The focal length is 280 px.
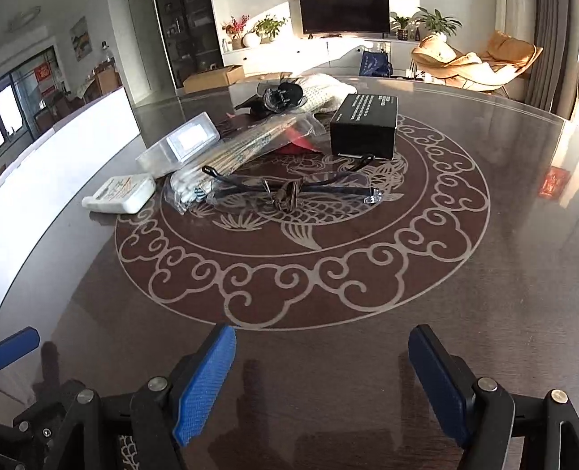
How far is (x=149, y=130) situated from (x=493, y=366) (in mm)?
567

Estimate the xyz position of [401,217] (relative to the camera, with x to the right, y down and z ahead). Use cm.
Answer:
(7.7, -1.3, 18.0)

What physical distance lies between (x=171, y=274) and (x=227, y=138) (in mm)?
132

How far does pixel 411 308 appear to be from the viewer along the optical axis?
5.19 inches

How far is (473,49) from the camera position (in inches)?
68.78

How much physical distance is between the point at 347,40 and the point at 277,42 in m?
0.71

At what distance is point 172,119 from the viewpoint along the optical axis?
1.478 ft

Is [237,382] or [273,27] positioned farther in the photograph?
[273,27]

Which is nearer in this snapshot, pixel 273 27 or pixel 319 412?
pixel 319 412

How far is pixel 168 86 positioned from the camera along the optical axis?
3611 mm

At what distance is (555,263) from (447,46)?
2.14m

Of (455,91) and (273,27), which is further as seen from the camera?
(273,27)

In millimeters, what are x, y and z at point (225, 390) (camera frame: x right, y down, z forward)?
(-33, 75, 117)

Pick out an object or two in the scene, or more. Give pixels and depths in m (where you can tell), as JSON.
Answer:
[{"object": "black box", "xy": [367, 126], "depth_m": 0.217}, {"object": "dark patterned glass-topped table", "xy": [539, 216]}, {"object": "tall white container wall", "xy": [46, 158]}, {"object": "pale knitted cloth", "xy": [320, 91], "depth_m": 0.303}, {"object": "clear plastic box", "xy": [179, 147]}, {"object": "white flat bottle", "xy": [120, 194], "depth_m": 0.247}]

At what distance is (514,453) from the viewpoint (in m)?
0.06

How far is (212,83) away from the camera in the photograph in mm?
2466

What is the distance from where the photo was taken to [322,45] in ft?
7.31

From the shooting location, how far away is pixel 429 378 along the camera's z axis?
0.08m
